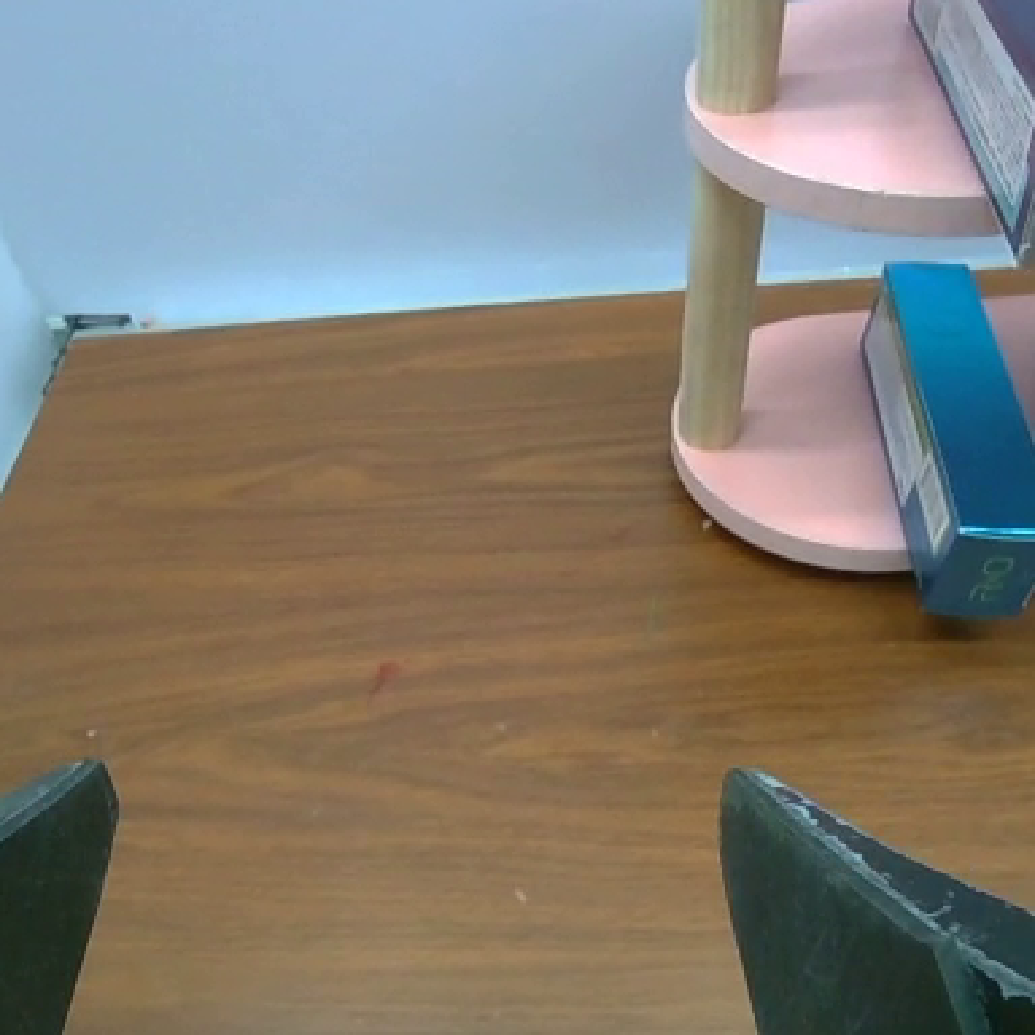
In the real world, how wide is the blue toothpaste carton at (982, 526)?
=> approximately 6.0 cm
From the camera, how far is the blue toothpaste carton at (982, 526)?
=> approximately 39.8 cm
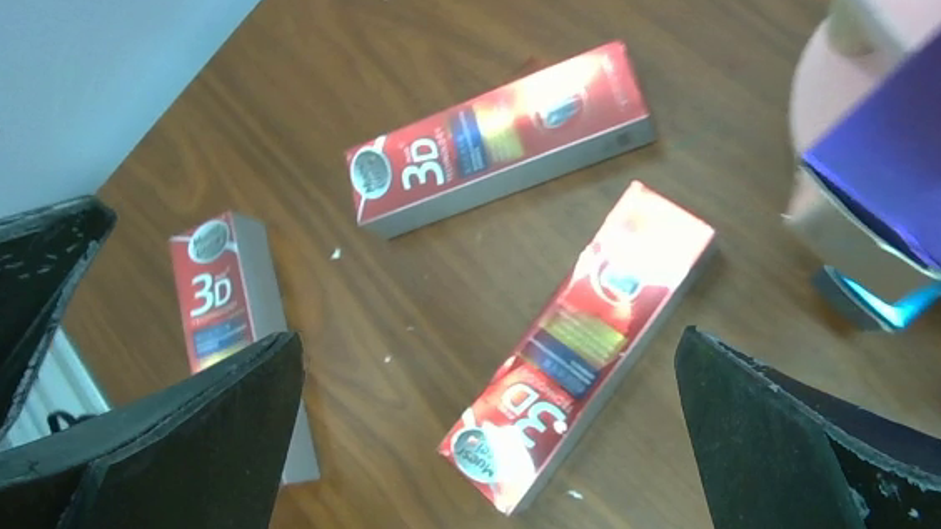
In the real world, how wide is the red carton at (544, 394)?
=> approximately 5.7 cm
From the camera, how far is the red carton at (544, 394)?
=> approximately 36.8 cm
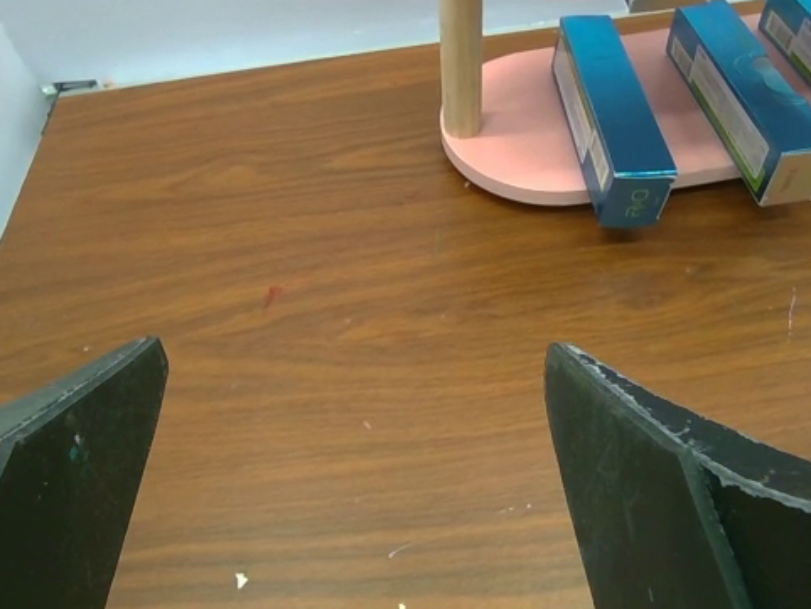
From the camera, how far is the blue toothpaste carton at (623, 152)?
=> approximately 42.2 cm
